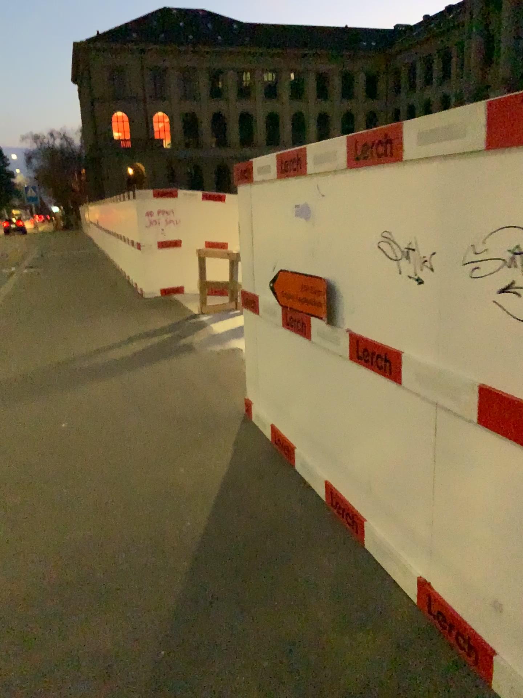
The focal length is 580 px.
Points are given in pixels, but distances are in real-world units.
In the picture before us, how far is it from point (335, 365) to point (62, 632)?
1870 mm

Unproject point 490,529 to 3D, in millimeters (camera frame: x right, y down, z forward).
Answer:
(834, 680, 2107)

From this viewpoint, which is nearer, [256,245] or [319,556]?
[319,556]

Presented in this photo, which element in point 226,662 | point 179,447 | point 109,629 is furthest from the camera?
point 179,447

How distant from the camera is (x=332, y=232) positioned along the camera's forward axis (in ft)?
10.1

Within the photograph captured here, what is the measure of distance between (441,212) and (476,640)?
1.63 meters

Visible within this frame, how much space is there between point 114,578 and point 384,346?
5.86 feet

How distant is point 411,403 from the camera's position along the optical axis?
2.54 meters

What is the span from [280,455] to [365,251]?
1981 mm

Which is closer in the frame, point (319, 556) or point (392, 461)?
point (392, 461)

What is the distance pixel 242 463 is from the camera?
164 inches

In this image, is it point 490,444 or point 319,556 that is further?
point 319,556

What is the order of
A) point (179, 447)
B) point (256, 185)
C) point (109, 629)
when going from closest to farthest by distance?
point (109, 629) < point (256, 185) < point (179, 447)

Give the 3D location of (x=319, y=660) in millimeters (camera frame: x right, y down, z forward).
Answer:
(237, 1290, 2354)

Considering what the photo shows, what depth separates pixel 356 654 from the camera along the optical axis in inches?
93.3

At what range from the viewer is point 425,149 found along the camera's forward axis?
218 cm

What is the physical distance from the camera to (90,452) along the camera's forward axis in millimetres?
4488

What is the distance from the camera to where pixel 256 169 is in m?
4.14

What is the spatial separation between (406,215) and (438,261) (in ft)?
0.95

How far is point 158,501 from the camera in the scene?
145 inches

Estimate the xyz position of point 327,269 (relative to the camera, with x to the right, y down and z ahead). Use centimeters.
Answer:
(37, -40, 323)

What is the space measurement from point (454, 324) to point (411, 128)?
77 centimetres

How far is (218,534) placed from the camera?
129 inches
